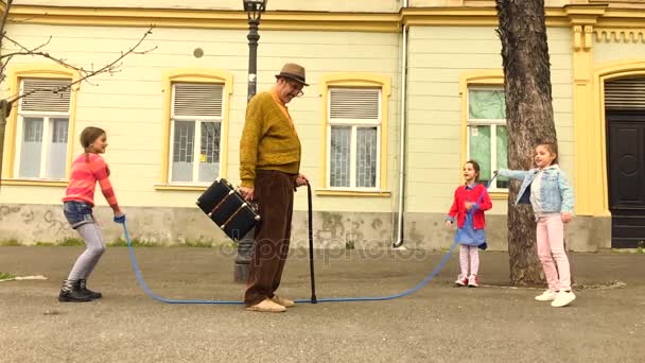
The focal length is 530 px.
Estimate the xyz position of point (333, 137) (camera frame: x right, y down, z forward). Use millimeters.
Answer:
(246, -971, 11750)

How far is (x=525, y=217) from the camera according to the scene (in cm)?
624

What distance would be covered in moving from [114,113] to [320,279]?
276 inches

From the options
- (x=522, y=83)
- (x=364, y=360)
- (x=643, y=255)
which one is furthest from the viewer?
(x=643, y=255)

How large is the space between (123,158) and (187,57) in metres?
2.61

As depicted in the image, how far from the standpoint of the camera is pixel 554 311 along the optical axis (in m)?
4.72

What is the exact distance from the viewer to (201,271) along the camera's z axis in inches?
313

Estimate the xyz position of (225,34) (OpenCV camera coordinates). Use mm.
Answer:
(-2148, -3252, 11789)

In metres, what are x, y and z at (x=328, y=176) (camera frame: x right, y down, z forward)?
(0.13, -0.10, 11.59)

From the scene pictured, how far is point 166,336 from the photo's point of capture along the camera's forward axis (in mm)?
3775

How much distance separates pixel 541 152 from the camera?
17.6ft

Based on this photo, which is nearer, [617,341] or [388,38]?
[617,341]

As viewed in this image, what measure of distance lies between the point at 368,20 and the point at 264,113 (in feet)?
25.6

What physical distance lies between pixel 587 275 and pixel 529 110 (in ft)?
9.31

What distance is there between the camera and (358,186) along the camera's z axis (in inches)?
458

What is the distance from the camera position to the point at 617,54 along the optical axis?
1116 centimetres

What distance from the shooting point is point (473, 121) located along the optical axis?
37.3ft

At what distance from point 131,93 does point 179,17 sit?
1992mm

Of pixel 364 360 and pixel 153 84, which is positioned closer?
pixel 364 360

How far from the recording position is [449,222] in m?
6.38

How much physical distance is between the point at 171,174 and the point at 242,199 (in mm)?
7771

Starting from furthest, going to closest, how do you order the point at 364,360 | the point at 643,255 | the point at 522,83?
the point at 643,255
the point at 522,83
the point at 364,360
